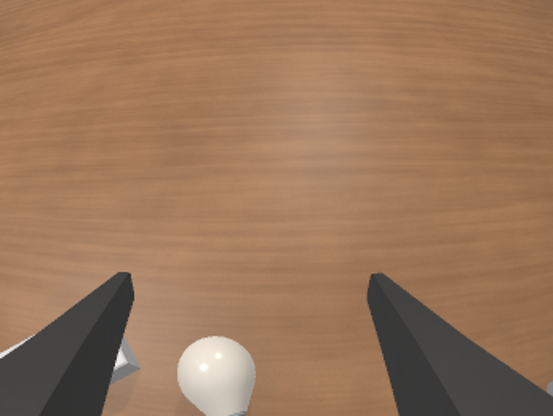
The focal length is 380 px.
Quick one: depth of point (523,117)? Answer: 23.0 cm
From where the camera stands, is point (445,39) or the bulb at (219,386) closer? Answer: the bulb at (219,386)
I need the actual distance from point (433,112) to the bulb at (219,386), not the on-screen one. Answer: 20.8 cm
